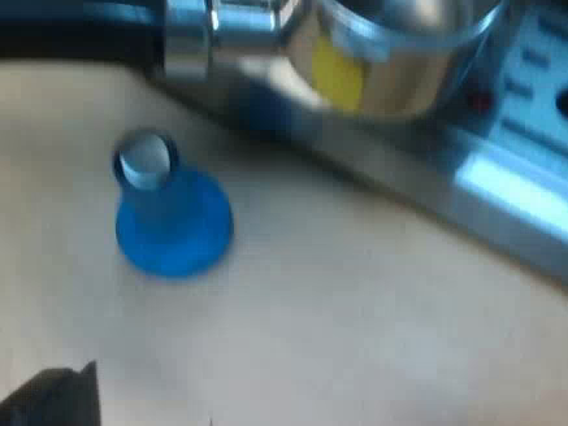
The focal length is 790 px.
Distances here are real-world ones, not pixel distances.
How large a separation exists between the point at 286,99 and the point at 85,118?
11.0 centimetres

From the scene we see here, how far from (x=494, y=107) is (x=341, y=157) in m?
0.07

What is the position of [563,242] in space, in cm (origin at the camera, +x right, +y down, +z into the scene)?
(10.7, 1.1, 30.0)

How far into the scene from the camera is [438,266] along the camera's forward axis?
0.35 m

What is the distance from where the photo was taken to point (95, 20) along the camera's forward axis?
207 millimetres

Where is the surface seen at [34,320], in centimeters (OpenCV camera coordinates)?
(-10.7, 4.6, 34.8)

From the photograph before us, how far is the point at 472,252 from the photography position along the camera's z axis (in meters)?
0.35

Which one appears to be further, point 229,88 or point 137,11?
point 229,88

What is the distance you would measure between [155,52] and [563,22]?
18.7cm

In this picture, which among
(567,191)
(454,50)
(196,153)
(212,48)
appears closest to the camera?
(454,50)

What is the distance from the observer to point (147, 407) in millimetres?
331

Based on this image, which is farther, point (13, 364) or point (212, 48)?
point (13, 364)

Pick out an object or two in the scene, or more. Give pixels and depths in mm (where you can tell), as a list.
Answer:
- holder (390, 18)
- blue tamper (172, 213): 316 mm
- table (351, 330): 339 mm

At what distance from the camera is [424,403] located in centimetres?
32.6

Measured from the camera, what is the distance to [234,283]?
34.9 centimetres

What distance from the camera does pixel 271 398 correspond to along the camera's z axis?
33.0 cm

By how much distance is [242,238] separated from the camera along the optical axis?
357 millimetres

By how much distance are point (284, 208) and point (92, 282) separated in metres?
0.09
